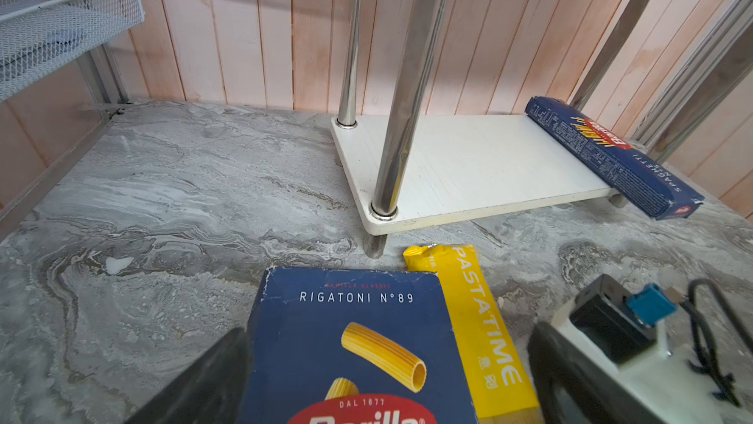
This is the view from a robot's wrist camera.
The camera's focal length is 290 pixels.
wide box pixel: x=342, y=338
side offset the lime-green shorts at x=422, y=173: No lime-green shorts in view
